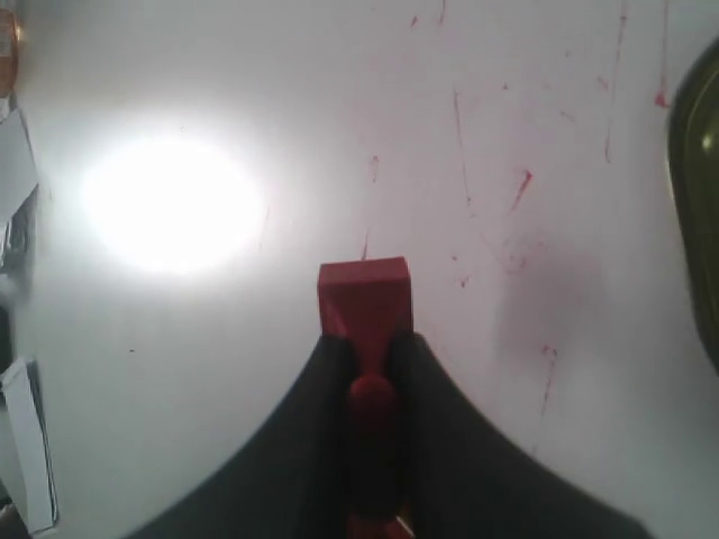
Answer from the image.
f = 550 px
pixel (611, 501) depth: 5 inches
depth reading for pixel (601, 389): 5 inches
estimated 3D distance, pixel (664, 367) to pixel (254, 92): 8 inches
